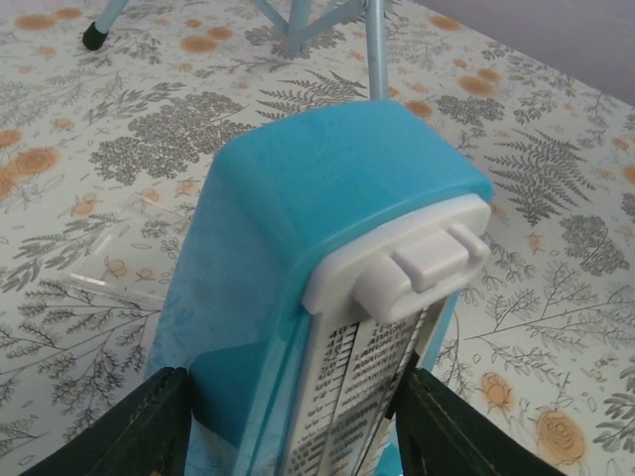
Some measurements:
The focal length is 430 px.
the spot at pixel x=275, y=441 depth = 3.1 inches
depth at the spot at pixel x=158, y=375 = 3.3 inches
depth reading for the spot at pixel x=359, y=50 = 21.0 inches
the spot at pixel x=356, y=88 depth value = 18.5 inches
